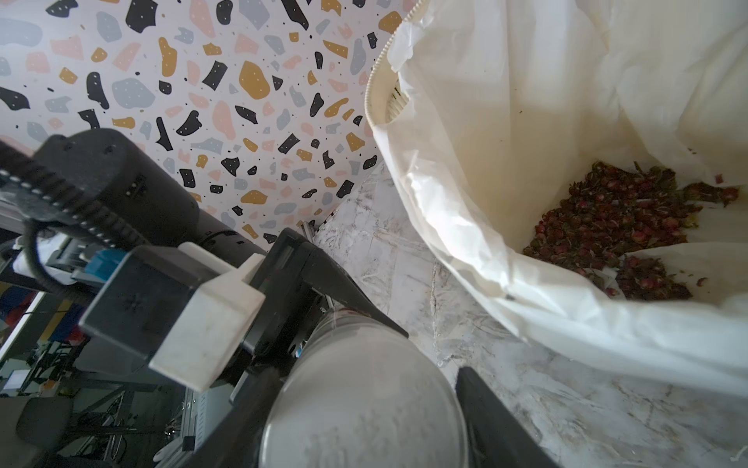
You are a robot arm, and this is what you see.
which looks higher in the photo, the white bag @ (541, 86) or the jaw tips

the white bag @ (541, 86)

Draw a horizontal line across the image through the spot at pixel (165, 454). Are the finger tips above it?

yes

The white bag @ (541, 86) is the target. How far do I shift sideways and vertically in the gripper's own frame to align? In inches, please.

right by 6 inches / up by 4 inches

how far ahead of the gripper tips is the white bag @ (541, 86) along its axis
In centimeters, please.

~21 centimeters

